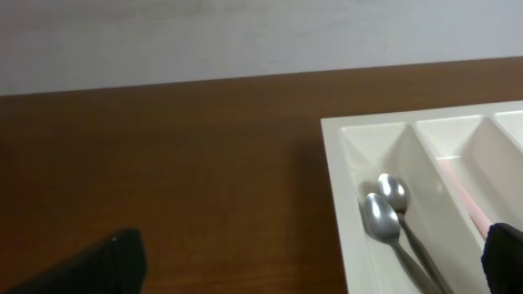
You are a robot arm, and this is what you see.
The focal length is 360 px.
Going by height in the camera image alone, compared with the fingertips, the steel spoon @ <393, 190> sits higher.
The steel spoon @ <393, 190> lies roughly 24 centimeters from the fingertips.
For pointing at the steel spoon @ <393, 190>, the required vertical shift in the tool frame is down.
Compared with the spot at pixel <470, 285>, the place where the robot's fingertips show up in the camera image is higher.
